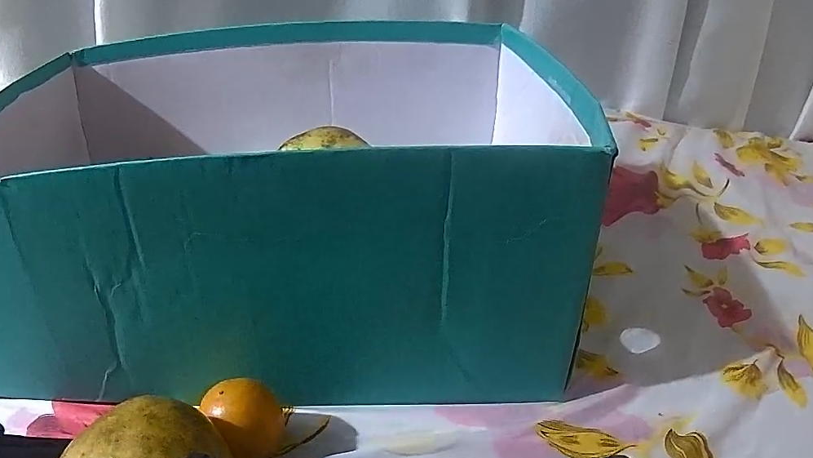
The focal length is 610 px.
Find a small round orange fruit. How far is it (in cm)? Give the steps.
Location: (245, 411)
Edge pixels: (221, 381), (274, 454)
Span in pixels = sqrt((274 - 221)^2 + (454 - 381)^2) = 90 px
Actual span ≈ 3.2 cm
Depth = focal length * actual span / span in pixels = 610 * 3.2 / 90 = 21.7 cm
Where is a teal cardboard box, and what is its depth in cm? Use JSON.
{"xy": [109, 234], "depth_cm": 18.2}
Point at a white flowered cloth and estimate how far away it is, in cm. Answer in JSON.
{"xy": [793, 334], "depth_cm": 27.2}
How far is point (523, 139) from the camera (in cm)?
31.4
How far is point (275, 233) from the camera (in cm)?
18.5
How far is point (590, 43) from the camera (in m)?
0.46
